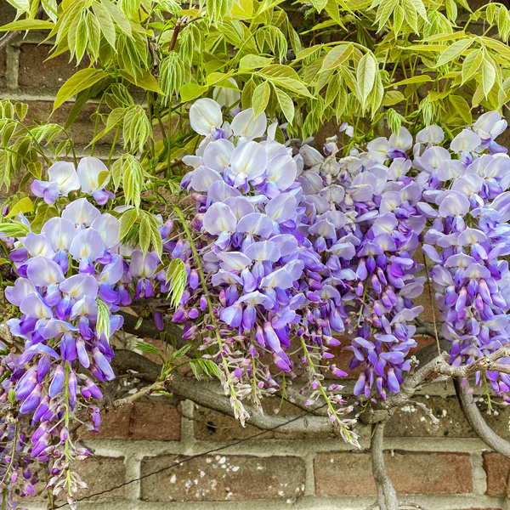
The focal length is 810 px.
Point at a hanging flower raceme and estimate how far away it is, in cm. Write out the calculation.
Location: (248, 252)
Edges: (215, 102), (269, 390)
Apparent size = √((269 - 215)² + (390 - 102)²) = 293 px
Actual size ≈ 29.3 cm
Depth = focal length · actual size / apparent size = 810 · 29.3 / 293 = 81.0 cm
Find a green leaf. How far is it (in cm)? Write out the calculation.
Location: (78, 84)
Edges: (53, 104), (103, 70)
Apparent size = √((103 - 53)² + (104 - 70)²) = 60 px
Actual size ≈ 6.1 cm
Depth = focal length · actual size / apparent size = 810 · 6.1 / 60 = 82.3 cm
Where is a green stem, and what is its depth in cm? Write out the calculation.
Location: (206, 294)
Edges: (175, 206), (236, 399)
Apparent size = √((236 - 175)² + (399 - 206)²) = 202 px
Actual size ≈ 20.1 cm
Depth = focal length · actual size / apparent size = 810 · 20.1 / 202 = 80.6 cm
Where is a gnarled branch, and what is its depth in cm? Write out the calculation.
Location: (212, 397)
Edges: (112, 359), (333, 431)
Apparent size = √((333 - 112)² + (431 - 359)²) = 232 px
Actual size ≈ 28.3 cm
Depth = focal length · actual size / apparent size = 810 · 28.3 / 232 = 98.8 cm
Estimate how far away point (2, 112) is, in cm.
86.9
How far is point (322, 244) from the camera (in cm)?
90.5
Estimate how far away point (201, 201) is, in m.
0.819
